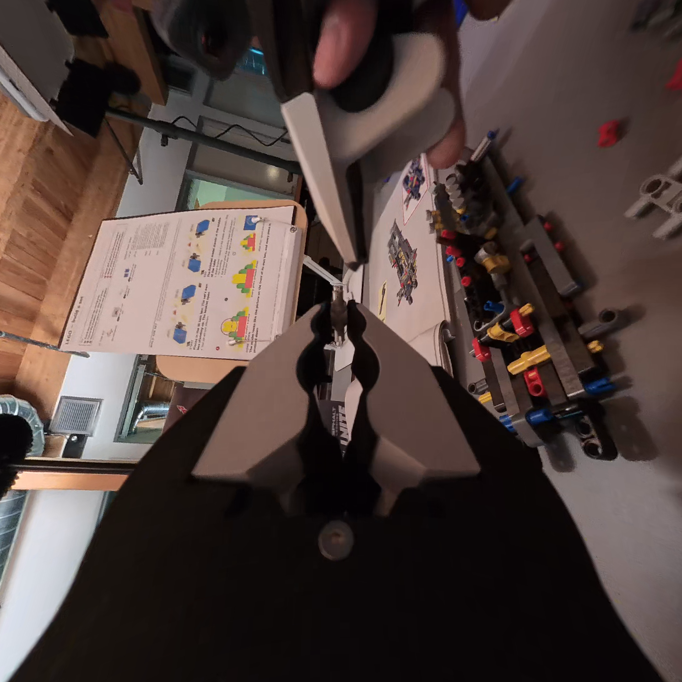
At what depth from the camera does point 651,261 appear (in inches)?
4.44

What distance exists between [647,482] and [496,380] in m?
0.07

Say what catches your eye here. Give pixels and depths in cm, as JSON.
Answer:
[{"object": "chassis", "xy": [517, 313], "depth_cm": 14.2}]

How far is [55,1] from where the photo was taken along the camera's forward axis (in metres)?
0.55

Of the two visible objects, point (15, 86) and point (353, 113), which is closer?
point (353, 113)

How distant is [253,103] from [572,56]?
6.10m

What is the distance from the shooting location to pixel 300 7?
0.324ft

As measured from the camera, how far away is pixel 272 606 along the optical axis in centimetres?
4.2

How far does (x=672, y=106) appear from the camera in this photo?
114 millimetres

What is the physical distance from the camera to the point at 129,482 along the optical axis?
2.44 inches

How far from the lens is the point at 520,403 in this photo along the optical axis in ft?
0.49

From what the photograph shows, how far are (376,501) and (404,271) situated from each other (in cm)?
26.3

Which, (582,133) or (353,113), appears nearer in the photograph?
(353,113)

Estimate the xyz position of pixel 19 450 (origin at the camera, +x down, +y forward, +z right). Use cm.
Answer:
(49.8, 130.0, -146.2)

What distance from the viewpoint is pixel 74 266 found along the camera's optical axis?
11.144 ft

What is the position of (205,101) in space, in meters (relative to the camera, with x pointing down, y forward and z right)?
(-3.734, 4.460, -2.118)

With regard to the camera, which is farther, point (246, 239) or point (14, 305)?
point (14, 305)

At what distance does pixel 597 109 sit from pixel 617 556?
0.20m
